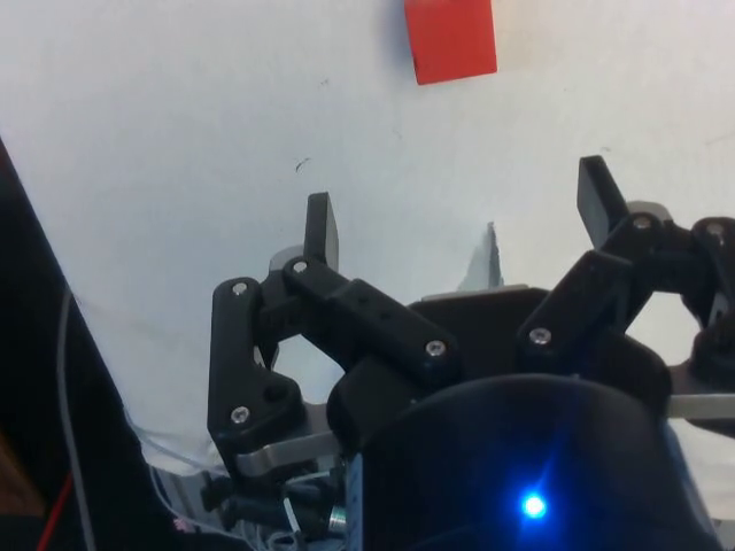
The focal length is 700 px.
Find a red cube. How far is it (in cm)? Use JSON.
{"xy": [449, 41], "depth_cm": 40.9}
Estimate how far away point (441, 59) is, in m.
0.416
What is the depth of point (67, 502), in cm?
100.8
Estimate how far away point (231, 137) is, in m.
0.521
